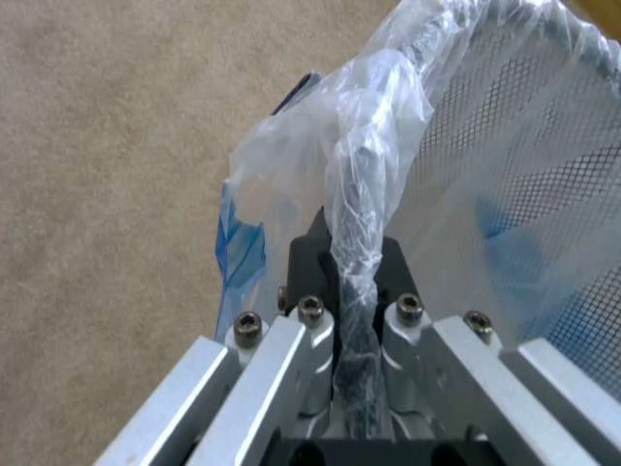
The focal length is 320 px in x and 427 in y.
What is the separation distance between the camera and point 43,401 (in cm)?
33.4

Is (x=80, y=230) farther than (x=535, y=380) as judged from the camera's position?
Yes

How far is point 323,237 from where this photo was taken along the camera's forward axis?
0.119 metres

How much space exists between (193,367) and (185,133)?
468 mm

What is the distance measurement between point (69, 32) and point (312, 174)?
21.32 inches

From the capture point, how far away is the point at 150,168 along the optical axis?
0.457 m

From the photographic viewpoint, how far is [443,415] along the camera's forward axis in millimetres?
82

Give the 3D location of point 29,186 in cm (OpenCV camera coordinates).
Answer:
(-35.6, -4.5, 39.3)

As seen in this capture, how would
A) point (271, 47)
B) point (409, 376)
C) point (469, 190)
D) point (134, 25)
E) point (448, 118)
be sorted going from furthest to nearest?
point (271, 47)
point (134, 25)
point (469, 190)
point (448, 118)
point (409, 376)

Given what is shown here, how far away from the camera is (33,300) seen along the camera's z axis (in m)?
0.358

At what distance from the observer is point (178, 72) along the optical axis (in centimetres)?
51.8

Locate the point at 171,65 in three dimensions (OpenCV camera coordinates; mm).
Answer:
(-229, -209, 517)

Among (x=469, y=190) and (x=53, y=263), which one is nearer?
(x=469, y=190)

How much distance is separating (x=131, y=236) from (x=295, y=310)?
0.402 m

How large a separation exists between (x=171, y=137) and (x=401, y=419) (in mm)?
478

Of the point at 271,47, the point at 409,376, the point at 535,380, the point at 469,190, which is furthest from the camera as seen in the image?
the point at 271,47

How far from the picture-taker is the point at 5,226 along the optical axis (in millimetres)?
371

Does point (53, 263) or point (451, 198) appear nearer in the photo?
point (451, 198)

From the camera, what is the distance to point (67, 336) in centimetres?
35.9

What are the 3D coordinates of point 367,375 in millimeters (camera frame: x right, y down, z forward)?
(19, 35, 101)

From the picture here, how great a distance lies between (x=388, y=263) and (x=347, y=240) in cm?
2.1

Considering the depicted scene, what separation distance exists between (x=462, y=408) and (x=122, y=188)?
475 mm

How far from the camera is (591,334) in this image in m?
0.191
